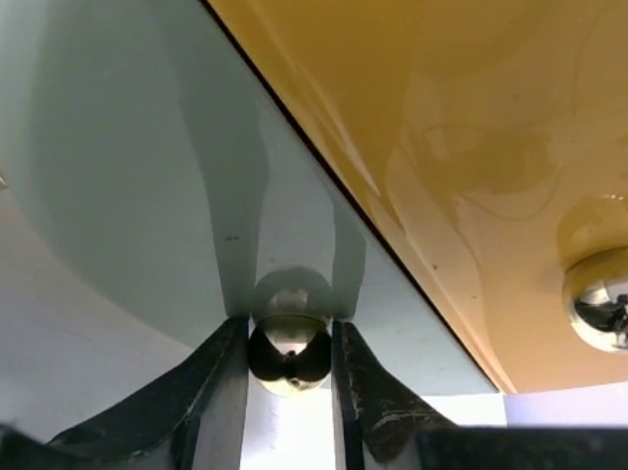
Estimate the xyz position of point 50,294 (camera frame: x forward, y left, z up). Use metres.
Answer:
(0.151, 0.072, -0.016)

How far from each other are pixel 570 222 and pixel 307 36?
6.6 centimetres

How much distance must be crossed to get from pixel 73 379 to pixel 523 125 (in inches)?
5.09

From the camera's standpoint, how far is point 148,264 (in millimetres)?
126

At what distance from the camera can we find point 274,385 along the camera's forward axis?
0.454 ft

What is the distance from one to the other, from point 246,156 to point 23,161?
0.04m

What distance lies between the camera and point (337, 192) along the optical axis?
10.8 cm

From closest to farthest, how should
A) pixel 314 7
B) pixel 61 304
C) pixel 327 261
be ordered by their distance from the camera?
pixel 314 7 < pixel 327 261 < pixel 61 304

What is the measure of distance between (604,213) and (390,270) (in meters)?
0.04

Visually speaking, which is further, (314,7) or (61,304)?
(61,304)

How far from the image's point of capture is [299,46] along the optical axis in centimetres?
8.4

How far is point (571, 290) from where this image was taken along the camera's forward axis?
0.12 m

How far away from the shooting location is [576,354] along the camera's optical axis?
5.83 inches

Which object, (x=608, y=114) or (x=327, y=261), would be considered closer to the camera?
(x=608, y=114)

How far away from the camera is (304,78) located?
88mm

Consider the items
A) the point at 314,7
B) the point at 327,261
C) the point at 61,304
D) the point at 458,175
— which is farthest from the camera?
the point at 61,304

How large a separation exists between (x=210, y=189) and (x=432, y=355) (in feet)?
0.27

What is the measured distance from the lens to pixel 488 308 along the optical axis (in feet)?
0.44

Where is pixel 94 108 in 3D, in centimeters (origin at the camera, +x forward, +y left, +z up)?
(9.4, 3.7, 2.1)

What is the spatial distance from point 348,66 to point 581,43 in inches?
1.36

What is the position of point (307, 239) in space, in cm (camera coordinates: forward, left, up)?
(11.8, 0.1, -0.1)

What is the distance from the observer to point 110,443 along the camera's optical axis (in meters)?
0.07

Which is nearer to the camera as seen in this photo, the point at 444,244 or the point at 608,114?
the point at 608,114
